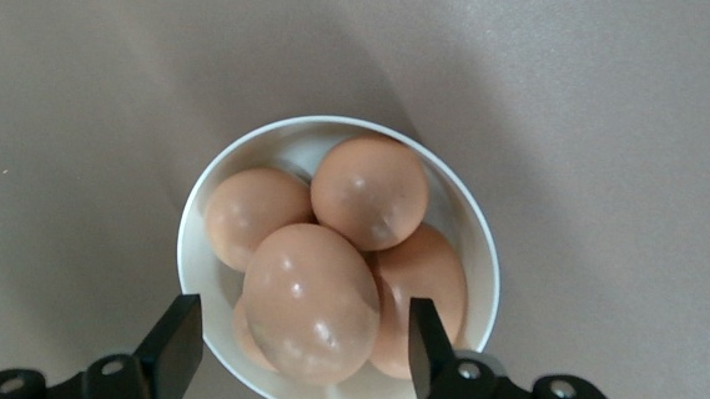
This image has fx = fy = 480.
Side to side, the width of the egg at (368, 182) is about 1.6 inches.
